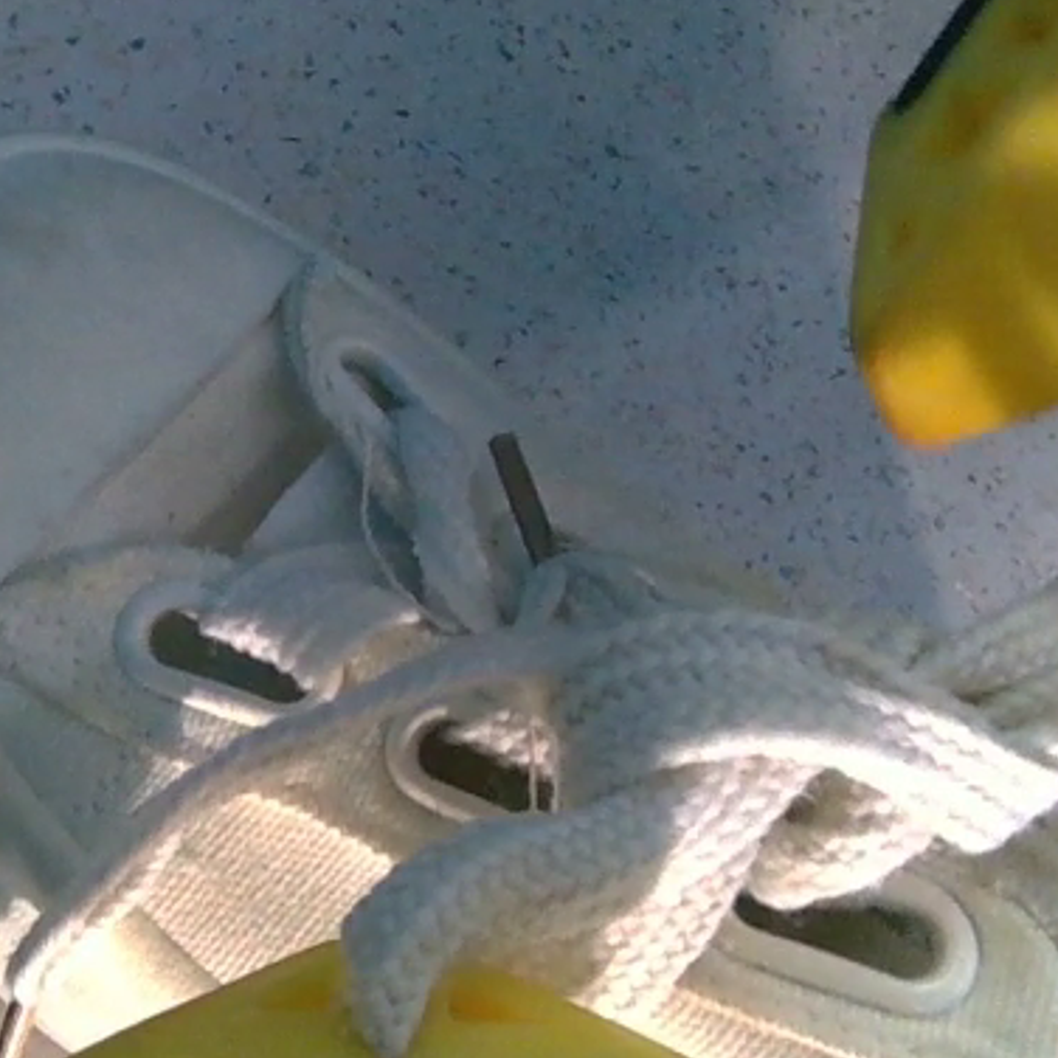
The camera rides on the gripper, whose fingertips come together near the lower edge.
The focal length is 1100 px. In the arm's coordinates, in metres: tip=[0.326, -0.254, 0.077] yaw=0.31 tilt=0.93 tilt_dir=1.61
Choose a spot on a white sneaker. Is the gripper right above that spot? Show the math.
White sneaker: pixel (37, 389)
Where the gripper would land: (388, 1014)
Error right in the picture ≈ -0.036 m
Error up in the picture ≈ 0.063 m
Picture right, in the arm's axes = (cos(yaw), sin(yaw)) = (cos(0.31), sin(0.31)) = (0.952, 0.305)
Picture up, in the arm's axes = (-sin(yaw), cos(yaw)) = (-0.305, 0.952)
Move = error right × picture right + error up × picture up = -0.036 × (0.952, 0.305) + 0.063 × (-0.305, 0.952) = (-0.053, 0.049) m
Goal = tip + move = (0.326, -0.254) + (-0.053, 0.049) = (0.273, -0.205) m
Length of the move = √((-0.053)² + 0.049²) = 0.072 m
Lined up (within 0.02 m)? 0.072 ≥ 0.02, so no
